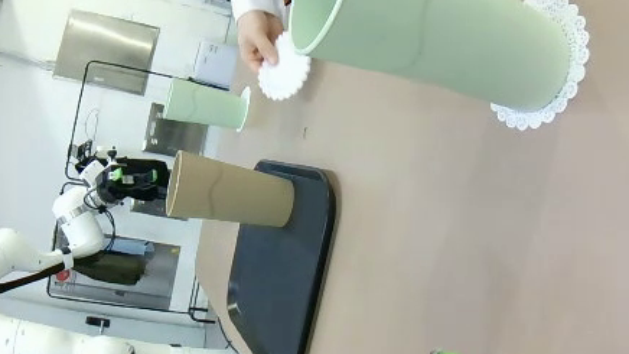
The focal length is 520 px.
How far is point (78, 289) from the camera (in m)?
4.39
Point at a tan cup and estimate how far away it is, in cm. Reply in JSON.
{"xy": [211, 190], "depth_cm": 64.1}
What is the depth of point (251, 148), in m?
0.96
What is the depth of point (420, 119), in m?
0.44
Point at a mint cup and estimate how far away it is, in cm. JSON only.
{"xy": [384, 5], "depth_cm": 22.9}
